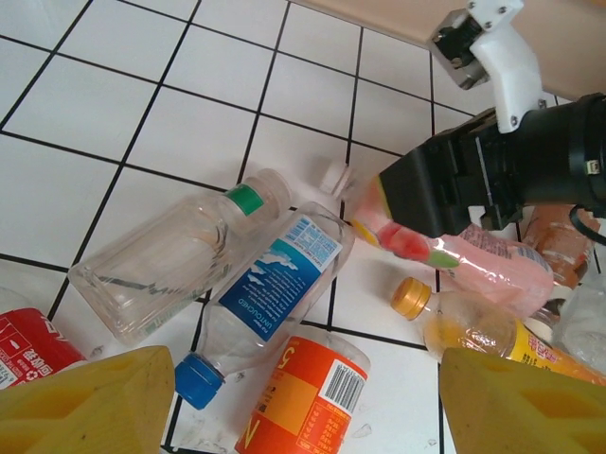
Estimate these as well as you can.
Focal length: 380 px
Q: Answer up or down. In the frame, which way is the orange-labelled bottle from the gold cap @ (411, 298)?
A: Down.
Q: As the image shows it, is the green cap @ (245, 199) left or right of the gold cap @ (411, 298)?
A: Left.
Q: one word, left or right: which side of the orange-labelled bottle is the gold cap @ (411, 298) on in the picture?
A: Right.
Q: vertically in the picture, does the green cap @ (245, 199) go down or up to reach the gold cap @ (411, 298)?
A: Down.
